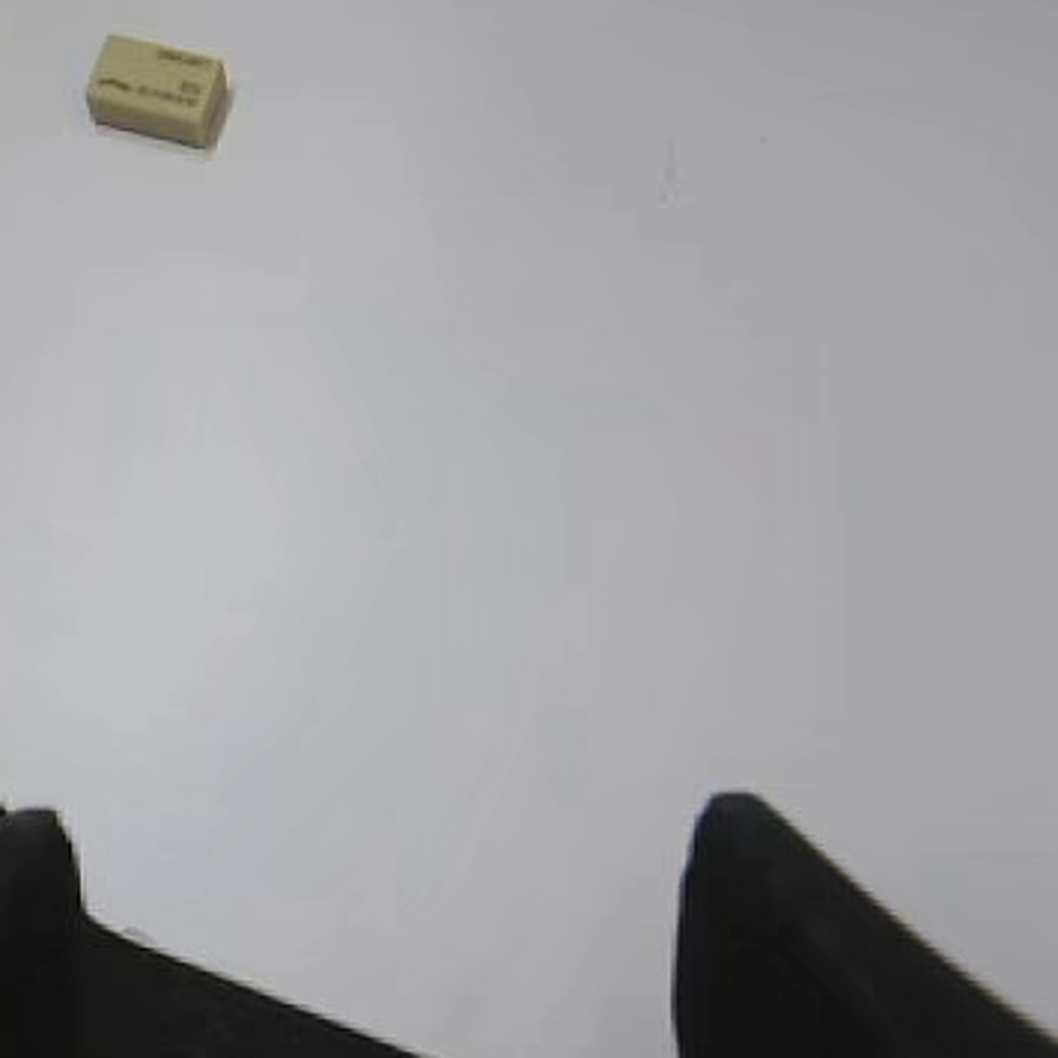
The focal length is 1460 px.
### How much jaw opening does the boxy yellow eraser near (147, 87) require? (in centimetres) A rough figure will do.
2cm.

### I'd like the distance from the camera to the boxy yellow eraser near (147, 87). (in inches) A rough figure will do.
15in.

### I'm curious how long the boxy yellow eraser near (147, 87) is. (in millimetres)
34mm.

